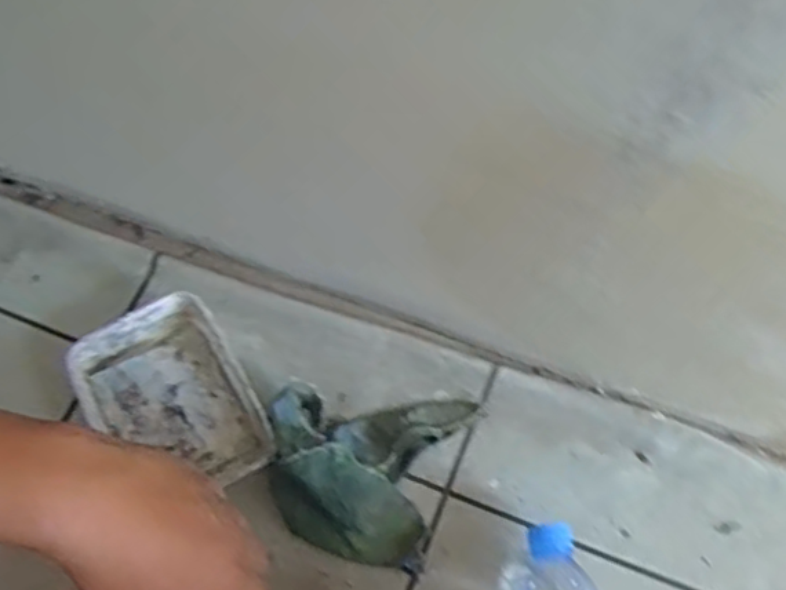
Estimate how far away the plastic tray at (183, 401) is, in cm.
67.0
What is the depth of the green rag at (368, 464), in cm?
64.4
